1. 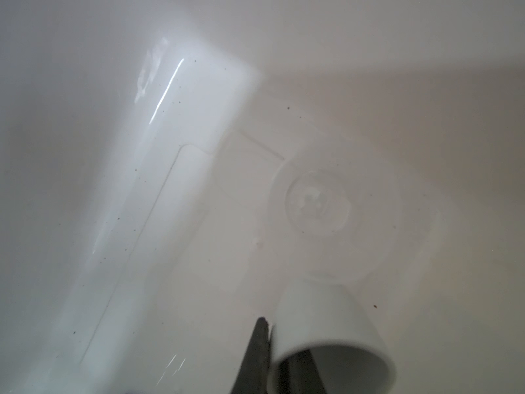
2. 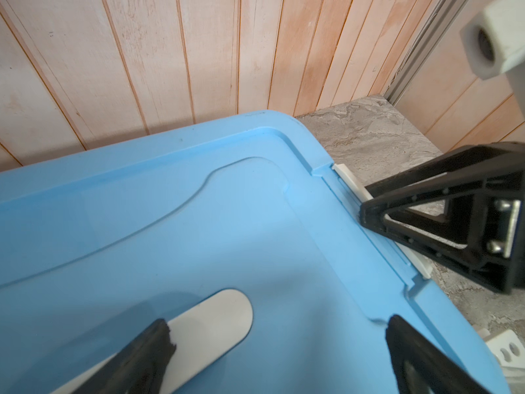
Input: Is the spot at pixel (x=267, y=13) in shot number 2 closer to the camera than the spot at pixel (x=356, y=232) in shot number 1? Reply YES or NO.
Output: NO
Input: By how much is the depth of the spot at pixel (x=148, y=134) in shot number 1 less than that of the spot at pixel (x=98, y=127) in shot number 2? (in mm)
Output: 163 mm
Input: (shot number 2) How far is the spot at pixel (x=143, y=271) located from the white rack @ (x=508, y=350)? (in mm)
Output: 405 mm
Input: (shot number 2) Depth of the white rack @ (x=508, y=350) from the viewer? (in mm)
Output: 242 mm
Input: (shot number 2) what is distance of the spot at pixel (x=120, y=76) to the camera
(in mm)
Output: 273 mm
